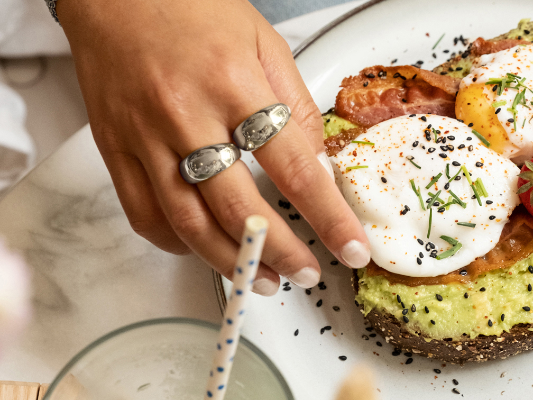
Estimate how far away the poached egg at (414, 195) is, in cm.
48.8
